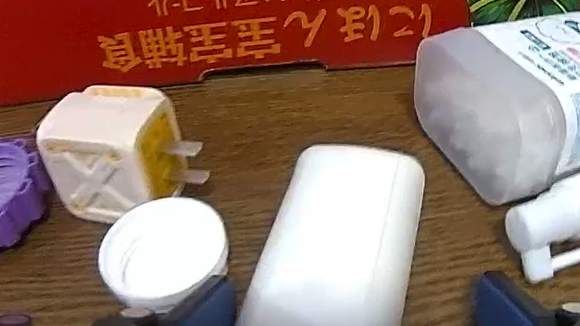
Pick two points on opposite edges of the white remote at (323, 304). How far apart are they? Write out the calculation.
Real size ≈ 4.4 cm
Edges: (248, 290), (400, 320)
Size in the image = √((400 - 248)² + (320 - 290)²) = 155 px
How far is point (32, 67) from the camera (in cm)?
24.3
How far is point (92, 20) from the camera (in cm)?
23.0
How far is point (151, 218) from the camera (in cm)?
17.2
